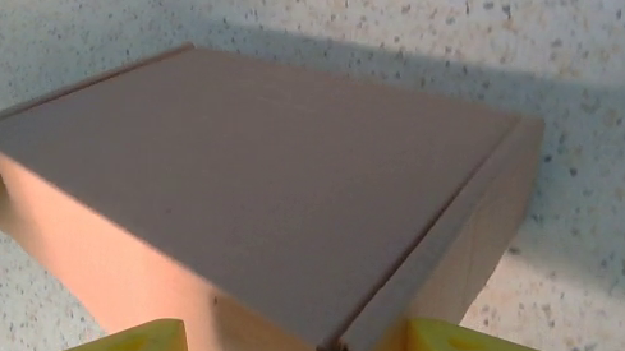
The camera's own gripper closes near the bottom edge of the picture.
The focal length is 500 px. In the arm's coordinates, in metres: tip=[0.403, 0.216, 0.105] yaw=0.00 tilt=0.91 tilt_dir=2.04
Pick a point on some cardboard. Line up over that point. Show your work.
Cardboard: pixel (285, 209)
Where the gripper would land: (293, 343)
Error right in the picture: about -0.004 m
Error up in the picture: about 0.027 m
Picture right, in the arm's axes = (cos(yaw), sin(yaw)) = (cos(0.00), sin(0.00)) = (1.000, 0.000)
Picture up, in the arm's axes = (-sin(yaw), cos(yaw)) = (0.000, 1.000)
Move = error right * picture right + error up * picture up = -0.004 * (1.000, 0.000) + 0.027 * (0.000, 1.000) = (-0.004, 0.027) m
New position = tip + move = (0.403, 0.216) + (-0.004, 0.027) = (0.399, 0.243) m
Distance to move = sqrt((-0.004)^2 + 0.027^2) = 0.027 m
Lined up to begin with (within 0.02 m)? 0.027 >= 0.02, so no
